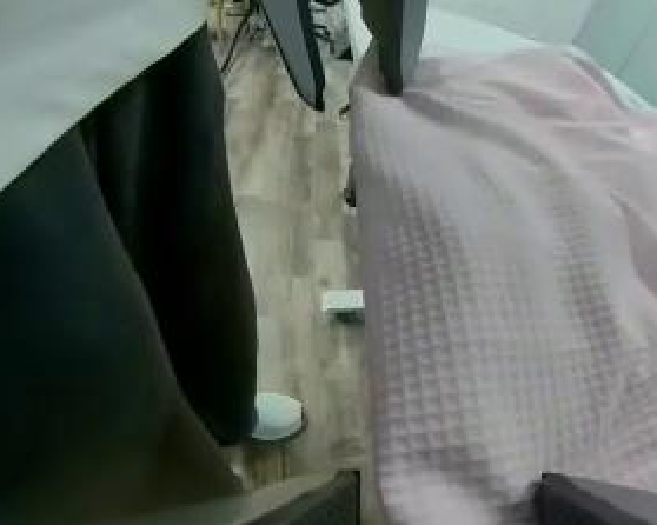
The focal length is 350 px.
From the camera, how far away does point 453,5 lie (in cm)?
382.0

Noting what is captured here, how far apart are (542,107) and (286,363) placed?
0.828m

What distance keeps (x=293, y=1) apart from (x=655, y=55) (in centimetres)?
446.3

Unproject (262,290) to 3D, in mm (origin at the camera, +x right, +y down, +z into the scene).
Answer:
(-191, 79, 1057)

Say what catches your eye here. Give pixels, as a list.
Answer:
- cloth (559, 314)

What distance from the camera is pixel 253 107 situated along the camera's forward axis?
180.4cm

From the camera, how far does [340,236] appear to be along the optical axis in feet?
4.023

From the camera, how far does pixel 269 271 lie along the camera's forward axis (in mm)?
1106

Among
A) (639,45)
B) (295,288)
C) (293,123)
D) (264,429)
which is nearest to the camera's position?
(264,429)

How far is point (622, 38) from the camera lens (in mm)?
2818

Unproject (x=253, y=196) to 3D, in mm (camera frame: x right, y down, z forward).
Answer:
(-275, -237, 1337)

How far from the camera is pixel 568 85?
0.757 ft

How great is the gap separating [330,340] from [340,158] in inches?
34.86

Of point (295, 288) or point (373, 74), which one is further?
point (295, 288)

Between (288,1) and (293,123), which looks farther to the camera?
(293,123)

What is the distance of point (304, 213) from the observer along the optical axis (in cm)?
129.6

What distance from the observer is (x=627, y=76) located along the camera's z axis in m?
2.801

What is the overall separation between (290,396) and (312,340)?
167 mm
